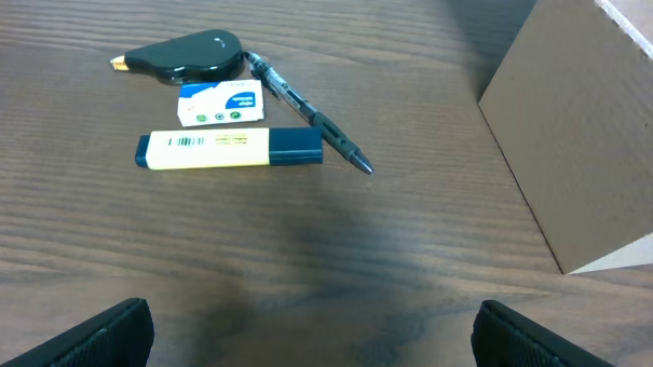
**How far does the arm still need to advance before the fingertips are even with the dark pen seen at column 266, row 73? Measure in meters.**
0.201 meters

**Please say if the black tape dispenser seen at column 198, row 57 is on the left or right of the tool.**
Left

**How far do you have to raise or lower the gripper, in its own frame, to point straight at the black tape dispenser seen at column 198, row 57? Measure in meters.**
Up 0.050 meters

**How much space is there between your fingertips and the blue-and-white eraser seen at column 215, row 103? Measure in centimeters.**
17.8 centimeters

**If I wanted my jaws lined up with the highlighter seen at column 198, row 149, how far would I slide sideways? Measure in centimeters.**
Left 6.8 centimeters

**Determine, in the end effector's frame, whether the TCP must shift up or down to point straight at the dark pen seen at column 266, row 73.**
Up

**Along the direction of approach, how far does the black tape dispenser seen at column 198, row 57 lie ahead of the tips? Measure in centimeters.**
20.1 centimeters

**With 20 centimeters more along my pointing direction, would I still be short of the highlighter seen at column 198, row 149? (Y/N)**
N

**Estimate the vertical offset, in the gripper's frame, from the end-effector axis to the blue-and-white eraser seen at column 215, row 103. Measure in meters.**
Up 0.025 meters

